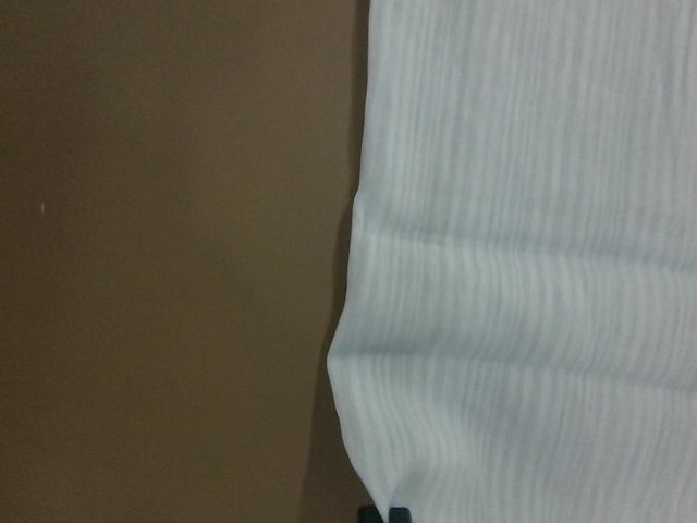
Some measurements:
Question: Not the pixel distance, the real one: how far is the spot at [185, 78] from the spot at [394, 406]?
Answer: Roughly 0.131 meters.

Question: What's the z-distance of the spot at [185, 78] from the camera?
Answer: Roughly 0.173 meters.

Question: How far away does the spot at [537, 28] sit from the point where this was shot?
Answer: Roughly 0.176 meters.

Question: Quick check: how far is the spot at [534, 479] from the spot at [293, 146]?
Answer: Roughly 0.141 meters.

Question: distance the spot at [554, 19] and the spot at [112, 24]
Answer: Roughly 0.153 meters.

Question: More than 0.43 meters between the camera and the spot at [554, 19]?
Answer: No.

